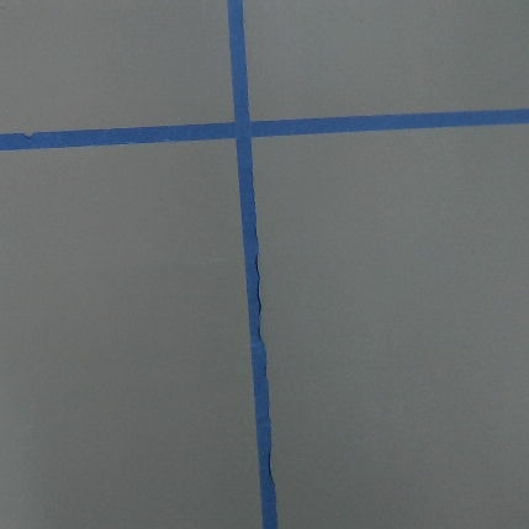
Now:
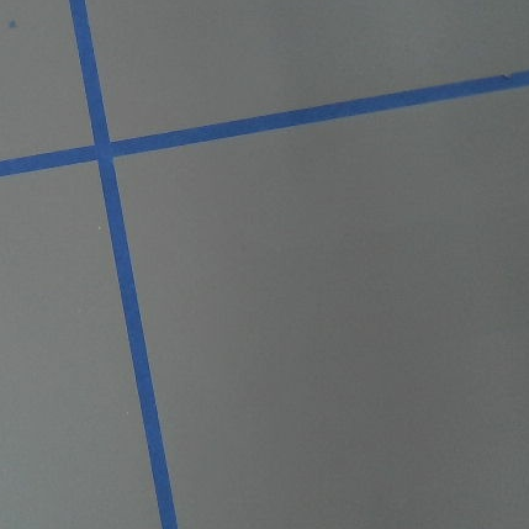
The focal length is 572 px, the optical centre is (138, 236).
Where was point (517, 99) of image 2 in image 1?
[42, 161]
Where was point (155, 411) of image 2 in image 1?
out of view
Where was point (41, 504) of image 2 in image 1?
out of view
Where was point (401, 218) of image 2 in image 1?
out of view
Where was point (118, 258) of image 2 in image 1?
out of view
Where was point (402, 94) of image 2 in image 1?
out of view
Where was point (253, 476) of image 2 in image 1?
out of view
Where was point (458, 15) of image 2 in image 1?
out of view
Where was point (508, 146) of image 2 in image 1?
[27, 211]
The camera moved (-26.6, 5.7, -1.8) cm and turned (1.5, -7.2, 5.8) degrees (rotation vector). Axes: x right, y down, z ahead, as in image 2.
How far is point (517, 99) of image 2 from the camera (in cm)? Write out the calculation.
In image 1: (42, 161)
Lens distortion: small
Corrected for the turn = (42, 161) rotated by (-1.5, 7.2, -5.8) degrees = (109, 183)
Disparity in x = 109 - 517 = -408 px
Pixels from centre = 109 - 138 = -29 px
Depth = (focal length * move right - pixels from centre * move ahead) / disparity = (572 * (-26.6) - (-29) * (-1.8)) / (-408) = (-15215.2 - 52.2) / (-408) = -15267.4 / (-408) = 37.4 cm
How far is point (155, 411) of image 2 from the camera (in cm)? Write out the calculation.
In image 1: out of view, so can't triangulate
Estimated depth ≈ 37.0 cm
